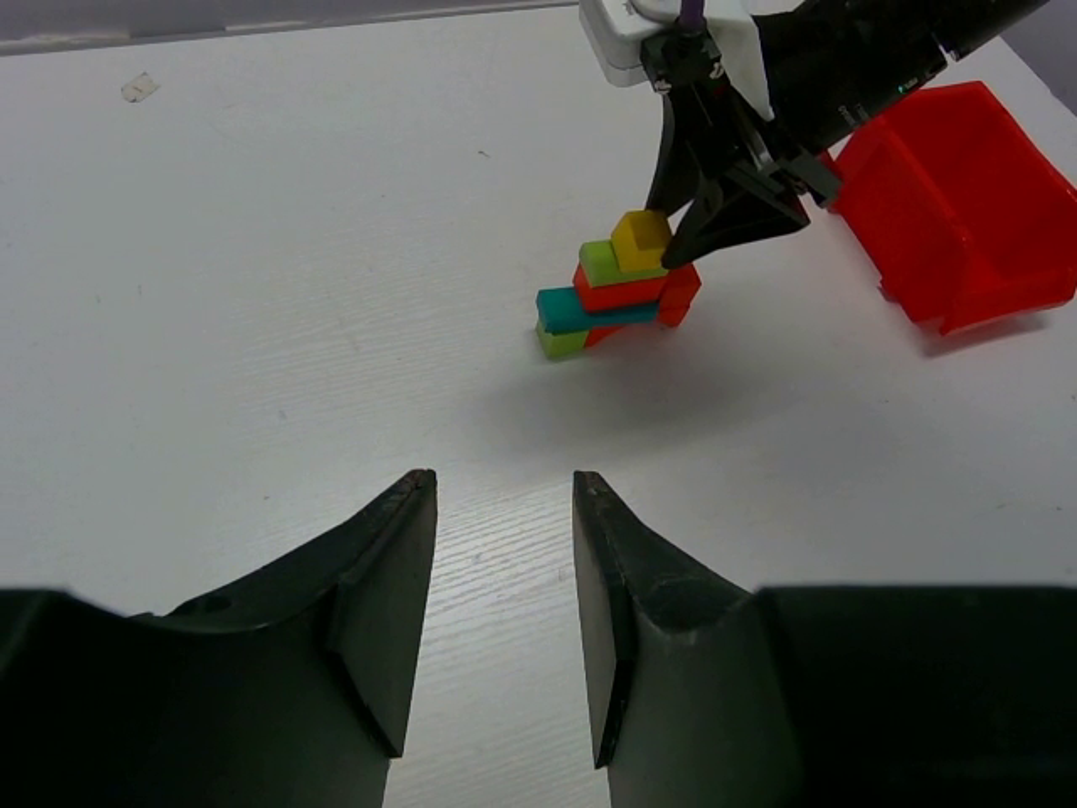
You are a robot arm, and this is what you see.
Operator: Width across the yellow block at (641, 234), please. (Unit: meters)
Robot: 0.031 meters
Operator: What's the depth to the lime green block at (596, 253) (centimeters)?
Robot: 38.6 centimeters
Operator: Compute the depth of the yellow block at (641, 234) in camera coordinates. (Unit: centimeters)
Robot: 36.5 centimeters
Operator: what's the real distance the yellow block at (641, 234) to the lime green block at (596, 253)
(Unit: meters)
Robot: 0.032 meters
